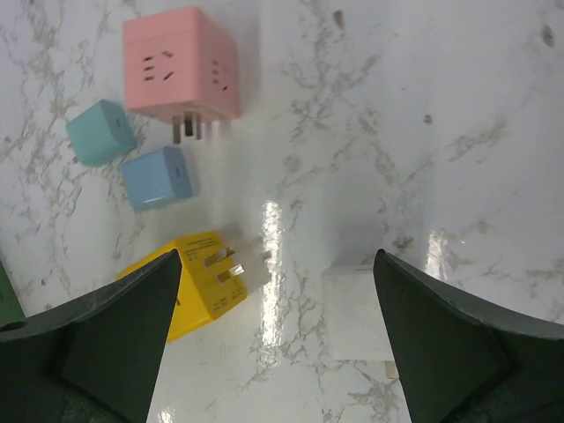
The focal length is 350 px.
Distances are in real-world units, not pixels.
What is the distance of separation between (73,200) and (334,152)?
0.812 feet

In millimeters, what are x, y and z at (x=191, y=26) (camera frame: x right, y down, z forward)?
(-55, -115, 211)

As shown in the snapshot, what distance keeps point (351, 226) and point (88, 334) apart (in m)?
0.193

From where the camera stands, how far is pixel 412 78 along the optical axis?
230 millimetres

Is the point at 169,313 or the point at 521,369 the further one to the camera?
the point at 169,313

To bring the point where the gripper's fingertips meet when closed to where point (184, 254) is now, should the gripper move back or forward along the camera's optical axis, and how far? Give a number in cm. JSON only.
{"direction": "forward", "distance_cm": 7.6}

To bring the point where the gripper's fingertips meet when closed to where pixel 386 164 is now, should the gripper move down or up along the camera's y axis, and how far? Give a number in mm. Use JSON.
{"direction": "up", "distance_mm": 54}

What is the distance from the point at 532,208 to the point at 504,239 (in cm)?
2.5

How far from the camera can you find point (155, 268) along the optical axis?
123 millimetres

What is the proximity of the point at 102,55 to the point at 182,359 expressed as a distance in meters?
0.277

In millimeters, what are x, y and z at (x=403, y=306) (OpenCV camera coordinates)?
(41, 31, 114)

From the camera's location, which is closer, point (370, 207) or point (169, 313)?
point (169, 313)

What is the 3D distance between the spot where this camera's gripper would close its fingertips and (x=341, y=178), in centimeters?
11.7

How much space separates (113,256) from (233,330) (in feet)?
0.430

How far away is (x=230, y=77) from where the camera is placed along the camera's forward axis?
25.2 cm

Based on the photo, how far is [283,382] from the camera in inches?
10.55

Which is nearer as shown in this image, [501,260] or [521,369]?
[521,369]

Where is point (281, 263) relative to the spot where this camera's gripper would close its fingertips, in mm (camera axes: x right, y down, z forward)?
(3, 19, 114)

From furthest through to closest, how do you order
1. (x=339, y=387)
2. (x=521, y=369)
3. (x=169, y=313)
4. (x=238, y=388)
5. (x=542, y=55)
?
(x=238, y=388) → (x=339, y=387) → (x=542, y=55) → (x=169, y=313) → (x=521, y=369)

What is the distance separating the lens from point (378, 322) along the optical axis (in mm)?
213

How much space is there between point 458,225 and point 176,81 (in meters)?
0.204

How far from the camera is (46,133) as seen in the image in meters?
0.329

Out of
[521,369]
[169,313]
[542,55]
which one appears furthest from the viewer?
[542,55]

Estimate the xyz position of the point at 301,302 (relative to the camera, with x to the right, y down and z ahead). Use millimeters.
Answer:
(16, 68, 260)

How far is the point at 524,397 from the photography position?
0.060 metres

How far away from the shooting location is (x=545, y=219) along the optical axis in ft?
0.692

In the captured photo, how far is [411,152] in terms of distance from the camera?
0.232 m
